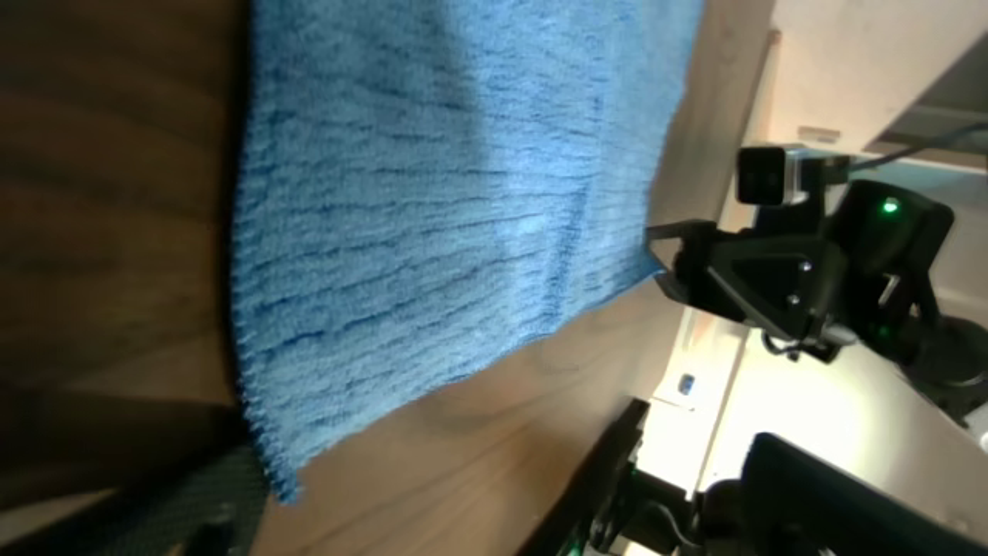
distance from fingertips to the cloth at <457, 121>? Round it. ~8 cm
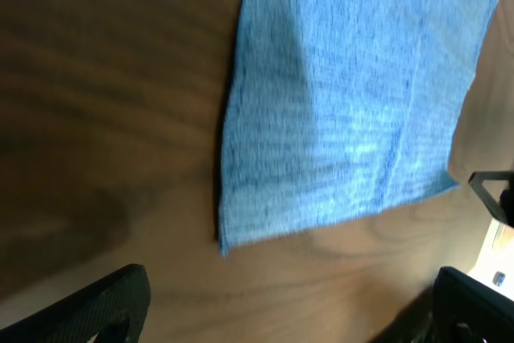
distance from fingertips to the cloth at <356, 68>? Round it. ~13 cm
